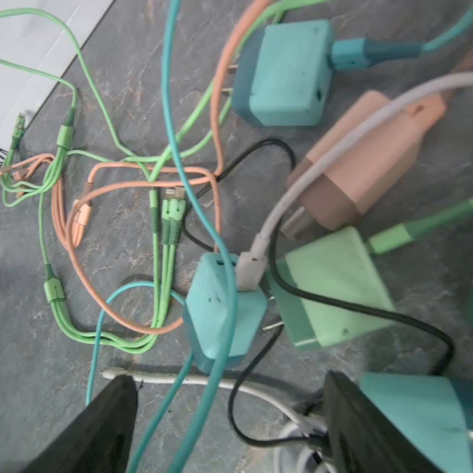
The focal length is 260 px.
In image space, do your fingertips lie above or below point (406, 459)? The fingertips appear above point (406, 459) in the picture.
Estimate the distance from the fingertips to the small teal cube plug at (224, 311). About 0.03 metres from the small teal cube plug at (224, 311).
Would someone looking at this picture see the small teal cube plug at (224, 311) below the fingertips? No.
